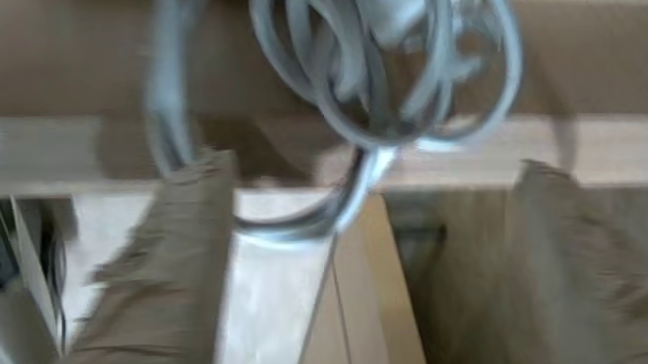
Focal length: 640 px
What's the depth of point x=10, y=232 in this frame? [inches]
22.3 in.
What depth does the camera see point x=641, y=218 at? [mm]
449 mm.
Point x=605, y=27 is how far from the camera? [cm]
22.1 cm.
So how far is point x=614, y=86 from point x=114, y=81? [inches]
5.9 in.
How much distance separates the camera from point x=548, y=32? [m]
0.217 m.
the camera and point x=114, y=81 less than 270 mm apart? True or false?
True.
